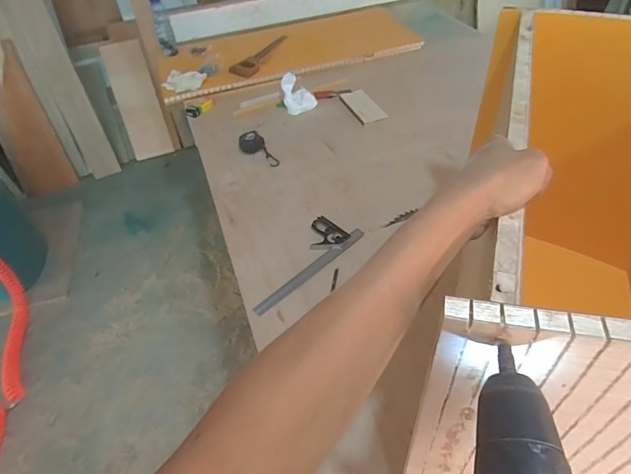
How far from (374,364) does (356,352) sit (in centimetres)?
1.9

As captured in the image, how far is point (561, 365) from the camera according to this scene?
0.902 ft

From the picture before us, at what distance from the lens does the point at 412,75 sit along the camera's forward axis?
4.614 ft

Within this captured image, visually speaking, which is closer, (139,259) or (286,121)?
(286,121)

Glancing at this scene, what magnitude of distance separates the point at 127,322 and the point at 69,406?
37.5 cm

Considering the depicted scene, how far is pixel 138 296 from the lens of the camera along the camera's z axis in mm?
1906

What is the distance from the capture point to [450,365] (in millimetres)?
305

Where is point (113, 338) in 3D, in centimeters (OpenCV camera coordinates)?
(-84.9, 42.8, 176.0)

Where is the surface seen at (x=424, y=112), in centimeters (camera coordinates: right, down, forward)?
(32.2, -36.7, 123.4)

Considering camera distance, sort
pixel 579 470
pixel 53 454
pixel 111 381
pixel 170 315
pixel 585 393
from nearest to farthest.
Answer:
1. pixel 585 393
2. pixel 579 470
3. pixel 53 454
4. pixel 111 381
5. pixel 170 315

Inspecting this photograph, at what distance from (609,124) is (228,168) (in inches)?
33.84

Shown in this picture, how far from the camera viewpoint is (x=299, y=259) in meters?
0.915

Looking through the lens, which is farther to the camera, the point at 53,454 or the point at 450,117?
the point at 53,454

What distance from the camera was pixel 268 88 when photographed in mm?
1440

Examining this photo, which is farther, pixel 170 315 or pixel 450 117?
pixel 170 315

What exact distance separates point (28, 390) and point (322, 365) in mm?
1811

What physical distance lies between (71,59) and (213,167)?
1722 millimetres

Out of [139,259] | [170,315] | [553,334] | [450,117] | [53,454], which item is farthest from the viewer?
[139,259]

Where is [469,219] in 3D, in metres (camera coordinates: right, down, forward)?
(0.116, -0.013, 0.315)

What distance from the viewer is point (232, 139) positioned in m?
1.255

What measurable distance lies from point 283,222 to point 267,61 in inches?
31.05

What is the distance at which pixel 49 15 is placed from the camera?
2.095 meters

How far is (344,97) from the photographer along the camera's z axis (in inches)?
53.60
